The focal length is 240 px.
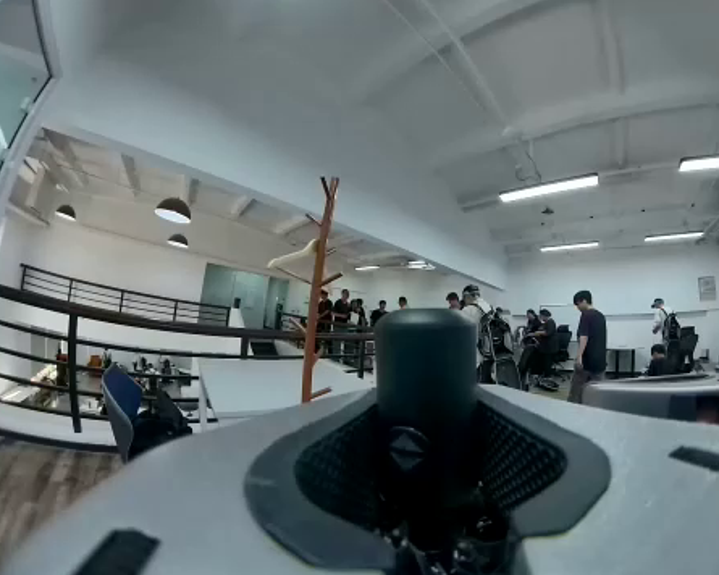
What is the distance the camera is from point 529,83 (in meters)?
1.720

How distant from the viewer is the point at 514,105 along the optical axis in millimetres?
2056

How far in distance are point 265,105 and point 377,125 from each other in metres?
1.484

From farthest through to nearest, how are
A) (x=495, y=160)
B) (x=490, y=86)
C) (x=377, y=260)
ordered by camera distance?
(x=377, y=260) > (x=495, y=160) > (x=490, y=86)

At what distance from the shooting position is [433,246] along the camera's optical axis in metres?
3.689

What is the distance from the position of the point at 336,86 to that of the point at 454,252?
314.7cm

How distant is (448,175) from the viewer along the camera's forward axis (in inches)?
142.03

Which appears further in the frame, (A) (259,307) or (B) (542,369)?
(A) (259,307)

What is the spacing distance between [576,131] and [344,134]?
2.958 meters

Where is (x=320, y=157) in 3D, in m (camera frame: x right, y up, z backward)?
(-0.459, 1.366, -2.445)

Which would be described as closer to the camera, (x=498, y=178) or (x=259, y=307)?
(x=498, y=178)

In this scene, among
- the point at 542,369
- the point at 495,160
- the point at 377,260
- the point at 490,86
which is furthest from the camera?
the point at 377,260

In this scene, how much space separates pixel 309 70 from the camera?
86.76 inches

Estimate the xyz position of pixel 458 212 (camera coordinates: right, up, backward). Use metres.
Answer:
(1.790, 1.408, -4.129)

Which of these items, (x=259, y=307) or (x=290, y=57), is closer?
(x=290, y=57)

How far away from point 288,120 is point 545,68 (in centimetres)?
275.6

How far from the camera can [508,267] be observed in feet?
18.400

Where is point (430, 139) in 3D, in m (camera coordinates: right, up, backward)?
(0.929, 2.116, -3.008)

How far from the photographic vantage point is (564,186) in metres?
2.028

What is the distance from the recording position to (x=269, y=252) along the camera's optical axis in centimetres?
694.4

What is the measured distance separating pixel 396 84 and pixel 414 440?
3.314 metres

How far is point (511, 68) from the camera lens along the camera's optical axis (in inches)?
65.25

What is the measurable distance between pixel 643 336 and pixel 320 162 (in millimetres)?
6913
